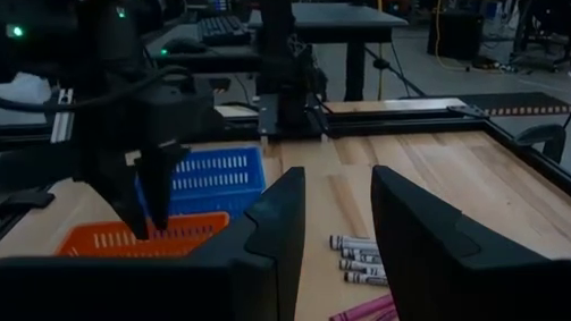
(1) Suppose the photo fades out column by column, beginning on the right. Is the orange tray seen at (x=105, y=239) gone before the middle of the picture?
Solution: no
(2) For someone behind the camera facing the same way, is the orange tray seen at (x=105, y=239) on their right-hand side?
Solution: no
